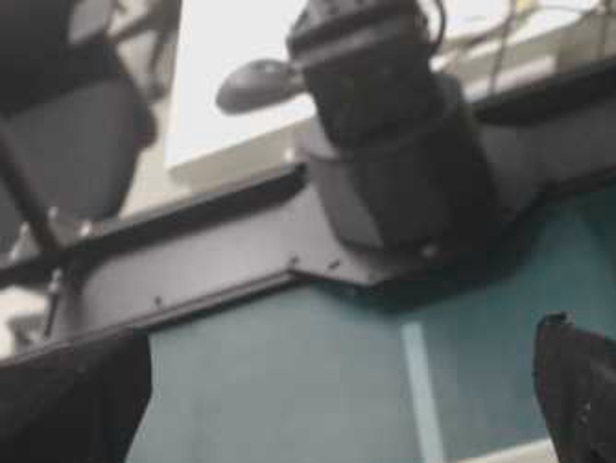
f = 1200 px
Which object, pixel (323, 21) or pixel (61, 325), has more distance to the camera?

pixel (61, 325)

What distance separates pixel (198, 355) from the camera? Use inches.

around 32.3 inches

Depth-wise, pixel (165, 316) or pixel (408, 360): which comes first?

pixel (408, 360)

